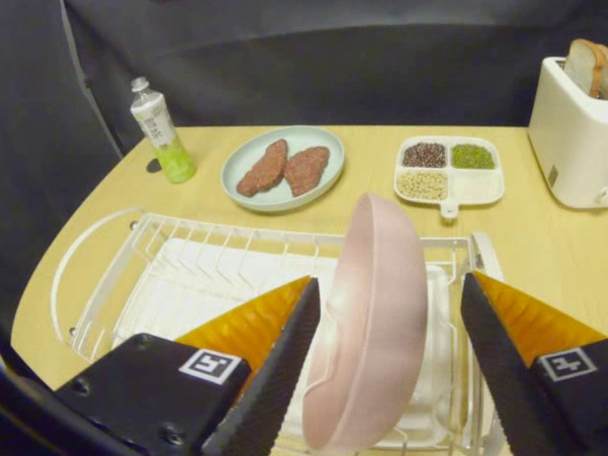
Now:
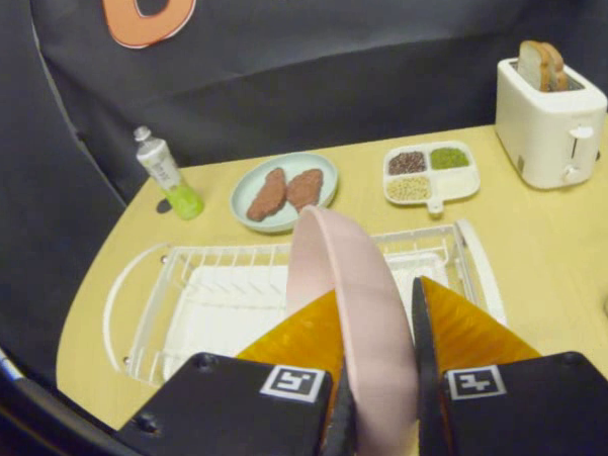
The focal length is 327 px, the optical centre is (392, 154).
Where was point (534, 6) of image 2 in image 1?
[587, 6]
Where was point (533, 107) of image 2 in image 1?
[581, 113]
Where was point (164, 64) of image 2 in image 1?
[182, 17]
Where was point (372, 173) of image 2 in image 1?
[384, 161]
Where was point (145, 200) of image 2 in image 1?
[137, 157]
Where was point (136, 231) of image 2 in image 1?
[121, 188]
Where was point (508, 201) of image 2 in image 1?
[532, 216]
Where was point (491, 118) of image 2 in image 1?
[524, 120]
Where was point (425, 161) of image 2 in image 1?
[445, 156]
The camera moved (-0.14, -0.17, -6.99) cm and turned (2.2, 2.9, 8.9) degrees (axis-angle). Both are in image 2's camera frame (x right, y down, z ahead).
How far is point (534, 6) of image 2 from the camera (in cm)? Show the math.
In image 1: (587, 6)
Lens distortion: too large to triangulate
Depth ≈ 61.7 cm
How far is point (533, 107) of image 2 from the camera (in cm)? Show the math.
In image 1: (581, 113)
Lens distortion: too large to triangulate
Depth ≈ 42.9 cm
